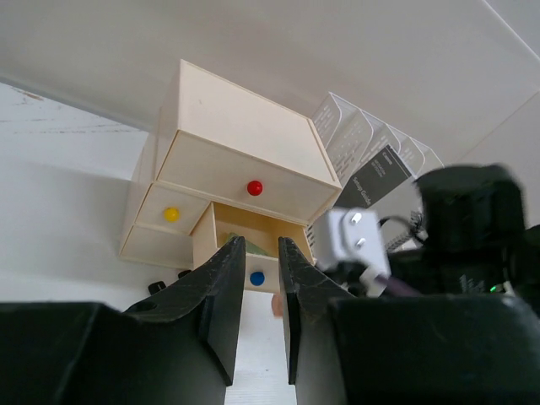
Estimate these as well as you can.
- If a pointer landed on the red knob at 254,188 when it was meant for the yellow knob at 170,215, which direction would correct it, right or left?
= left
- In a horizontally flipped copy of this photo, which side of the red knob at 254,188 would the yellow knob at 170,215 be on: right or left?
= right
